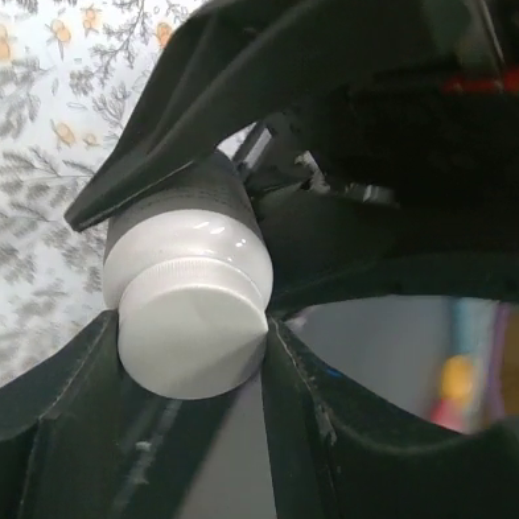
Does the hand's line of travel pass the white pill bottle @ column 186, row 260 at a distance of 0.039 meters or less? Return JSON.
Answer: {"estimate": true}
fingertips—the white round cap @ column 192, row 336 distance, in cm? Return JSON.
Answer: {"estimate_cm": 2.0}
